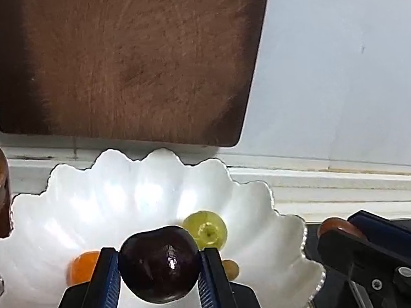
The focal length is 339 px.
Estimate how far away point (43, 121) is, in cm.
34.2
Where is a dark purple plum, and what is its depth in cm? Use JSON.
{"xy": [160, 271], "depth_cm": 10.6}
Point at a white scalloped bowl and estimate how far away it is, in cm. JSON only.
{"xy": [278, 237], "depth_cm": 32.0}
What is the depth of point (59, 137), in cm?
38.9
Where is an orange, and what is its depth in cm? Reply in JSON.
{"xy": [83, 266], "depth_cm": 28.1}
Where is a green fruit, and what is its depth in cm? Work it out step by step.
Location: (205, 228)
Edge pixels: (194, 213), (222, 248)
Size in the image = √((222 − 194)² + (248 − 213)²) = 45 px
True size ≈ 4.4 cm
Distance from the camera = focal length × true size ÷ size in the image = 339 × 4.4 ÷ 45 = 33.1 cm
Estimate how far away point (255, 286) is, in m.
0.30
